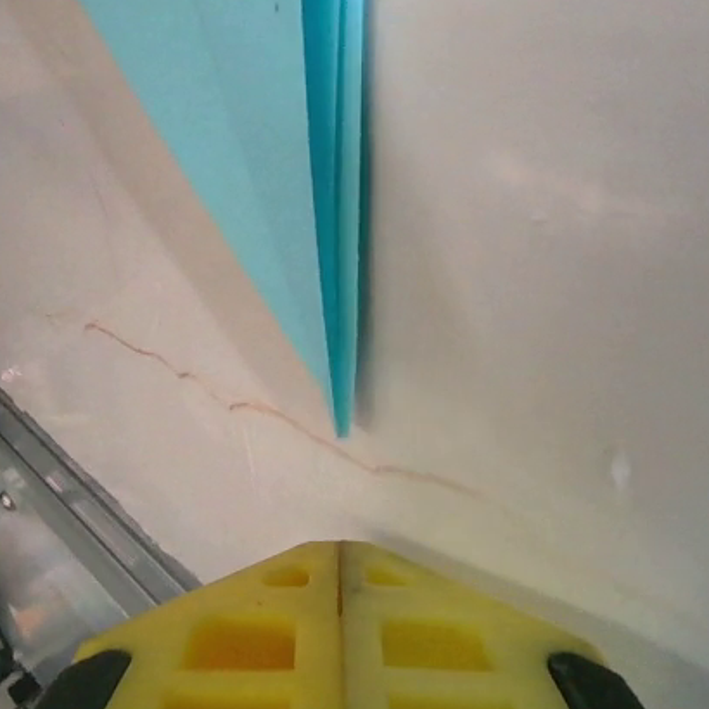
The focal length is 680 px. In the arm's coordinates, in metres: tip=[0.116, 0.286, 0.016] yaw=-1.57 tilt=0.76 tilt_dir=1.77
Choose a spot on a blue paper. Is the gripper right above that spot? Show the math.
Blue paper: pixel (227, 21)
Where the gripper would land: (376, 543)
Offset right in the picture: about -0.023 m
Offset up in the picture: about 0.068 m
Picture right, in the arm's axes = (cos(yaw), sin(yaw)) = (cos(-1.57), sin(-1.57)) = (0.001, -1.000)
Picture up, in the arm's axes = (-sin(yaw), cos(yaw)) = (1.000, 0.001)
Move = offset right * picture right + offset up * picture up = -0.023 * (0.001, -1.000) + 0.068 * (1.000, 0.001) = (0.068, 0.023) m
Goal = tip + move = (0.116, 0.286) + (0.068, 0.023) = (0.184, 0.309) m
Length of the move = sqrt(0.068^2 + 0.023^2) = 0.072 m
Lined up (within 0.02 m)? 0.072 >= 0.02, so no
